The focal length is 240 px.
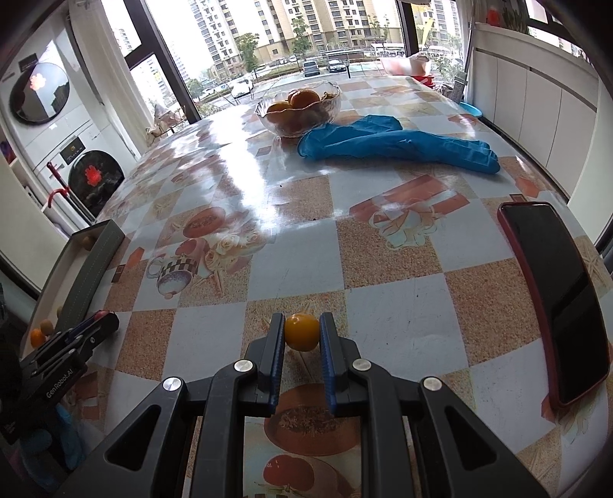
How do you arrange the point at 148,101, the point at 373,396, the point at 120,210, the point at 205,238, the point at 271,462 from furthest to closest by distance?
the point at 148,101, the point at 120,210, the point at 205,238, the point at 271,462, the point at 373,396

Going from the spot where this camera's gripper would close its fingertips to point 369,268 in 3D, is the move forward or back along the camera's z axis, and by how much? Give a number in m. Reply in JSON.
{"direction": "forward", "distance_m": 0.019}

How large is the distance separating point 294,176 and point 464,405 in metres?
0.23

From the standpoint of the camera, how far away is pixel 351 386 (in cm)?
7.1

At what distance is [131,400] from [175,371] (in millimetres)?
57

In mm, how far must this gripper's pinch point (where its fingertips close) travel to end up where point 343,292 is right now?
34

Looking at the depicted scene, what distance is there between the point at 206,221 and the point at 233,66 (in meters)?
3.67

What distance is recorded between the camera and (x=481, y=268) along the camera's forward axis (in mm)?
124

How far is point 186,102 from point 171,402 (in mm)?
1958

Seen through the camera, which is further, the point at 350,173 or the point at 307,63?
the point at 307,63

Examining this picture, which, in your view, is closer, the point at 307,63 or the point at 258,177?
the point at 258,177

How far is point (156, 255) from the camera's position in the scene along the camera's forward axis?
0.22 metres

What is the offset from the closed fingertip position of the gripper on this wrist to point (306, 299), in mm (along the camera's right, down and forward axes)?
(3, -13, 18)

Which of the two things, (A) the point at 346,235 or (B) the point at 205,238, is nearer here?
(A) the point at 346,235

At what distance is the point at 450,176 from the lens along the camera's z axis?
0.584ft

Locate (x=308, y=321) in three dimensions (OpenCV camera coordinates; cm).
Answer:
(0.4, 2.9, 11.3)

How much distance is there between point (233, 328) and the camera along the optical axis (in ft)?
0.48

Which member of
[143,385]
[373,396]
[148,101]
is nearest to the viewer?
[373,396]

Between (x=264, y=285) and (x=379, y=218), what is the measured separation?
0.10 metres

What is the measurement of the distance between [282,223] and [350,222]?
56 millimetres

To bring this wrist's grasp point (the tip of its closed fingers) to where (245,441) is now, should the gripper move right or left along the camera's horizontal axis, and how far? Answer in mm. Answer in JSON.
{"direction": "left", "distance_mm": 31}

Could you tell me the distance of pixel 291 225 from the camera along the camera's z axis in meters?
0.19

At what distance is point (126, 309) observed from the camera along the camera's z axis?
0.615 ft

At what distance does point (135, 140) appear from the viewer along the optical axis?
126.8 cm

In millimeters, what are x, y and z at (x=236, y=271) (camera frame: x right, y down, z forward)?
(-49, 7, 176)

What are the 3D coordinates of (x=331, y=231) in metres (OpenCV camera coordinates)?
(0.023, -0.022, 0.174)

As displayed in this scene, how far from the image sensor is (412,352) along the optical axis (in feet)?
0.36
